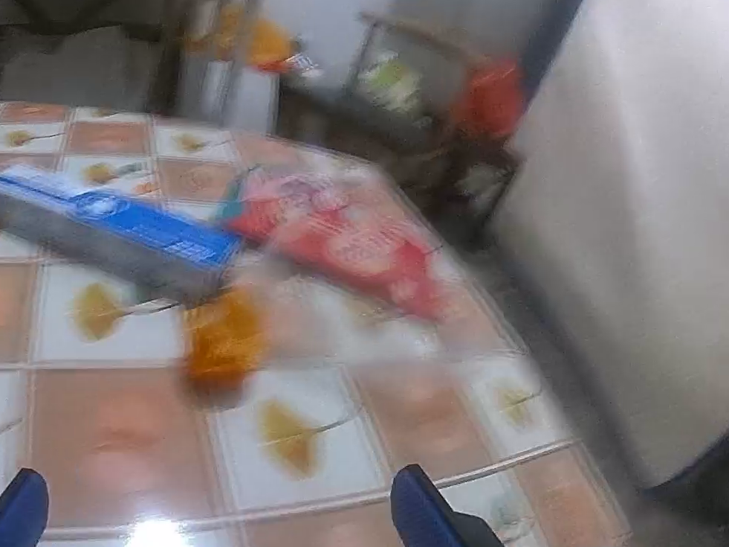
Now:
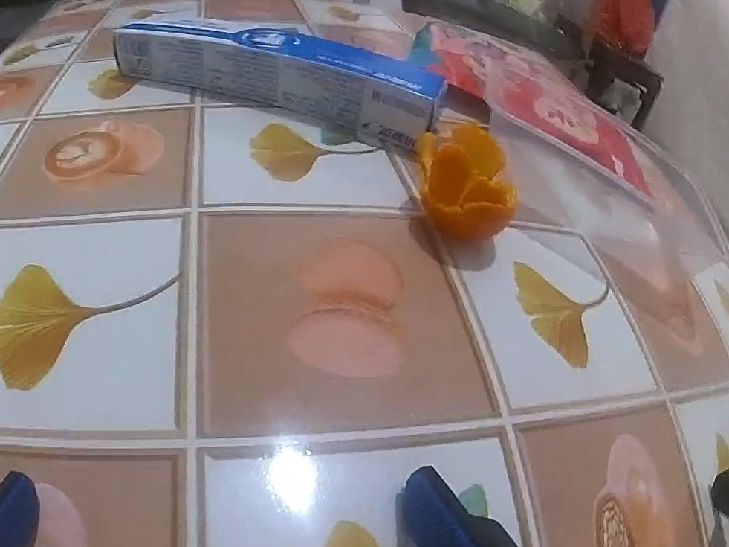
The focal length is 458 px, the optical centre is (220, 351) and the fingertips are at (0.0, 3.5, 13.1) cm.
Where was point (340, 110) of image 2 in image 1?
[148, 271]
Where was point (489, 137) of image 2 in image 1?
[257, 299]
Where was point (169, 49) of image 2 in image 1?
[22, 209]
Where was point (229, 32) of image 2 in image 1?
[70, 195]
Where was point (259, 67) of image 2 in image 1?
[86, 234]
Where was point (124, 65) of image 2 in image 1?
out of view
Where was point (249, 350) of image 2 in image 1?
[57, 472]
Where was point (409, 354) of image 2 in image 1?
[165, 474]
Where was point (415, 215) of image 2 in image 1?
[188, 367]
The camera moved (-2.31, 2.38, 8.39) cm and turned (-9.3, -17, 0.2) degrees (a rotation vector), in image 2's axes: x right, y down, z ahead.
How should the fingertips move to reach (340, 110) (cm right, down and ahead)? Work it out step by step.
Same point in image 1: (148, 271)
Lens distortion: too large to triangulate
Depth by eye ~ 21.1 cm
Right of the camera ~ 6.3 cm
Down from the camera ~ -12.7 cm
Offset = (right, down, depth) - fingertips = (6.3, -12.7, 21.1) - (0.0, 3.5, 13.1) = (6.3, -16.2, 8.0) cm
Between the fingers? no
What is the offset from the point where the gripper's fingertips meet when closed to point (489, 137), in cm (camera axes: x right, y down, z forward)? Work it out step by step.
Same point in image 1: (257, 299)
Lens distortion: too large to triangulate
Depth by eye ~ 15.1 cm
Right of the camera ~ 11.2 cm
Down from the camera ~ -8.9 cm
Offset = (right, down, depth) - fingertips = (11.2, -8.9, 15.1) - (0.0, 3.5, 13.1) = (11.2, -12.4, 2.0) cm
Between the fingers? no
